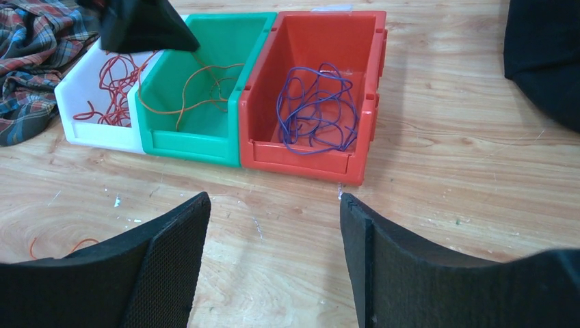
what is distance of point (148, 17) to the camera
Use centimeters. Around 22.8 centimeters.
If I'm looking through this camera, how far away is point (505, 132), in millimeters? Around 290 millimeters.
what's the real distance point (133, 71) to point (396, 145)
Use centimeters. Around 35.7 centimeters.
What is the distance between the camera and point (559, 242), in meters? Around 0.232 meters.
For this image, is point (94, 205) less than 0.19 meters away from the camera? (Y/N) N.
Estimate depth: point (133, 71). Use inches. Around 15.9 inches.
